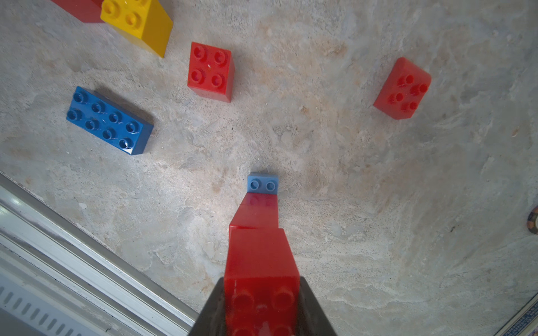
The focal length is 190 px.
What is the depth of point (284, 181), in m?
0.21
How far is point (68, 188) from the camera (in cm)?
20.6
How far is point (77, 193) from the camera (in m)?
0.21
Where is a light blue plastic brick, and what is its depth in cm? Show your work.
Pixel: (262, 182)
Edges: (247, 182), (278, 184)
Size in pixels = sqrt((278 - 247)^2 + (184 - 182)^2) = 31 px
Actual size: about 3.1 cm
Depth = focal length * actual size / size in pixels = 190 * 3.1 / 31 = 19.0 cm
